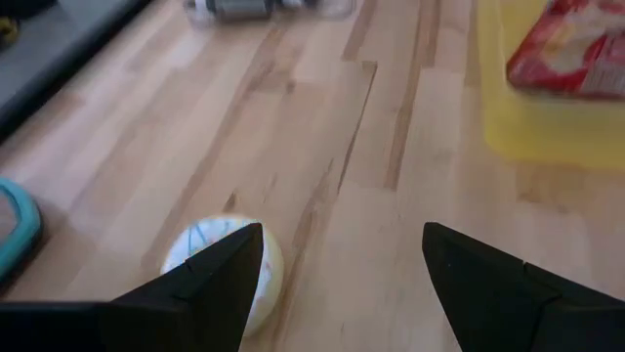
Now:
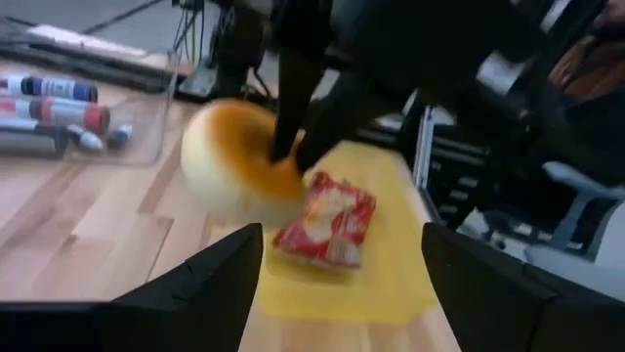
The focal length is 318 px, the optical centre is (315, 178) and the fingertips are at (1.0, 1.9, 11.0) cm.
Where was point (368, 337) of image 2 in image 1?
out of view
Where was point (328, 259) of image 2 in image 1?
[584, 91]
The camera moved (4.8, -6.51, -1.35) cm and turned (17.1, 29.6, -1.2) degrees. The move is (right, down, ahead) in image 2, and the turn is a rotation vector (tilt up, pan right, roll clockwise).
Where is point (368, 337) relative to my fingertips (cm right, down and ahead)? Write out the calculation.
Match in image 1: out of view, so can't triangulate
Depth by eye ~ 31.7 cm
Right of the camera ~ 5.4 cm
Down from the camera ~ 16.0 cm
Offset = (right, down, depth) - fingertips = (5.4, 16.0, 31.7) - (1.0, 1.9, 11.0) = (4.4, 14.1, 20.7) cm
Would closing now pinch that exact spot? no
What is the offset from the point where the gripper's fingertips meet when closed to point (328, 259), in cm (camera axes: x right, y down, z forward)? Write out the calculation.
Match in image 1: (584, 91)
Lens distortion: small
Without the rotation = (584, 91) rotated by (-17.1, -29.6, 1.2) degrees = (371, 201)
Parallax in y = 201 - 259 = -58 px
Pixels from centre = 201 - 178 = 23 px
Depth = (focal length * move down - pixels from centre * move ahead) / parallax = (318 * (-6.51) - 23 * (-1.35)) / (-58) = (-2070.18 - (-31.05)) / (-58) = -2039.13 / (-58) = 35.2 cm
Right of the camera = (x - centre x) * depth / focal length = (328 - 315) * 35.2 / 318 = 1.4 cm
Down from the camera = (y - centre y) * depth / focal length = (259 - 178) * 35.2 / 318 = 9.0 cm
Offset = (right, down, depth) - fingertips = (1.4, 9.0, 35.2) - (1.0, 1.9, 11.0) = (0.4, 7.1, 24.2) cm
Would closing now pinch that exact spot? no
